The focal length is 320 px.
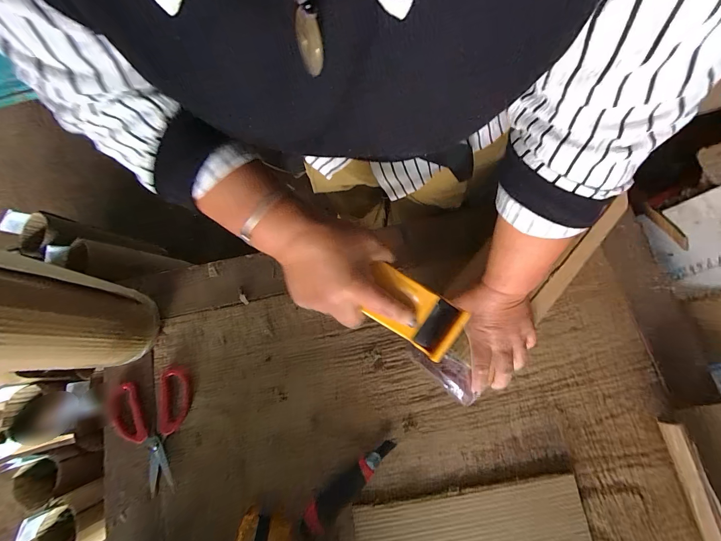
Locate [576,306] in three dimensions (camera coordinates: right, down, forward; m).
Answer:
(0.371, 0.062, 0.543)

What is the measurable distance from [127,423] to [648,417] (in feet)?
2.653

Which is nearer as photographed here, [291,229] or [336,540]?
[291,229]

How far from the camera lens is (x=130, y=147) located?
261mm

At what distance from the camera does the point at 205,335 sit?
1.782 feet

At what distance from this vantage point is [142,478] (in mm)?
478

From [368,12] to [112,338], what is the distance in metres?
0.506

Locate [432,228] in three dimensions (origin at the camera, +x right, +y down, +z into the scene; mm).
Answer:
(142, -83, 628)

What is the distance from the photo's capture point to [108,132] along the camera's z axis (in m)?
0.257

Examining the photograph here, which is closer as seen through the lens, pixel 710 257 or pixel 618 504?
pixel 618 504

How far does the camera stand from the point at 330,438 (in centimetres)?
50.0

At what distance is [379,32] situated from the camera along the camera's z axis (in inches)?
6.00

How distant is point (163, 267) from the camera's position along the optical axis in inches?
44.71

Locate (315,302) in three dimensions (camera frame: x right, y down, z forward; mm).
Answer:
(-42, 31, 298)

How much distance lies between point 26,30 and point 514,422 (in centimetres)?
66.0

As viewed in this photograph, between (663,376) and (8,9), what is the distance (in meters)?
0.818

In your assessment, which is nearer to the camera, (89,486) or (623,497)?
(623,497)

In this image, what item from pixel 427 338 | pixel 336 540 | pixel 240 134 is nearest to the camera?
pixel 240 134

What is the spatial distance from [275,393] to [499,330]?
36.0cm

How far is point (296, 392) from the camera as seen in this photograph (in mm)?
520

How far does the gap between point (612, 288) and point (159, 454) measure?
0.790 metres

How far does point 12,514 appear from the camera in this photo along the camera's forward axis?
1.052 metres

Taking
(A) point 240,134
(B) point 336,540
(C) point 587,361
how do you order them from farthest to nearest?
(C) point 587,361 > (B) point 336,540 > (A) point 240,134
